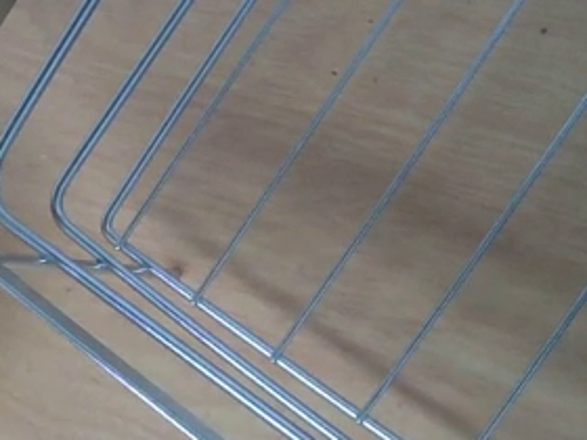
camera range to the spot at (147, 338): 0.272 metres.
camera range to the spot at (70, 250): 0.285 metres.
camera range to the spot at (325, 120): 0.280 metres.
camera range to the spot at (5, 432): 0.272 metres.
